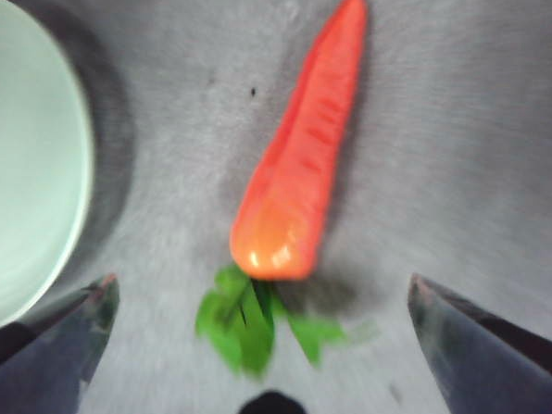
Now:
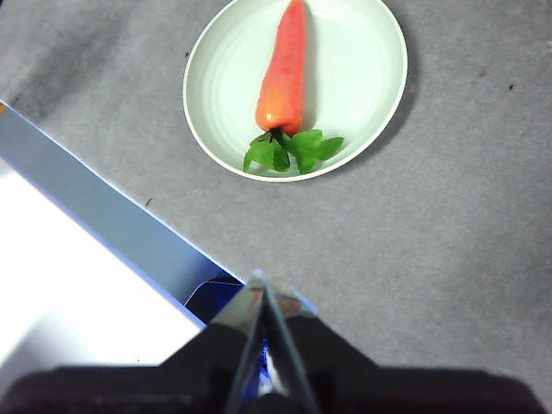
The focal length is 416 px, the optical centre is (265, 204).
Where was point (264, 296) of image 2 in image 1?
on the gripper
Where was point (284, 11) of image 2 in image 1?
out of view
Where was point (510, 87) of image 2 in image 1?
[253, 92]
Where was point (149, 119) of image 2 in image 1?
out of view
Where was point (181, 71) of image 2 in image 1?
out of view
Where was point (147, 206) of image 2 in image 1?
out of view
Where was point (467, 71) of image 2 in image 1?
[189, 82]
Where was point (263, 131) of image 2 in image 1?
out of view
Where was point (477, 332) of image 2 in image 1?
out of view
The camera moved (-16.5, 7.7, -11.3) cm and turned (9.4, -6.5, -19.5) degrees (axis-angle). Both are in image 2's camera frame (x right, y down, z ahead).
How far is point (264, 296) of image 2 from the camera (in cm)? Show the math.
Match in image 1: it moves with the camera, so can't triangulate
Depth by eye ≈ 11.4 cm
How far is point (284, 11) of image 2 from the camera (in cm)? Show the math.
Match in image 1: out of view, so can't triangulate
Depth by eye ≈ 39.8 cm
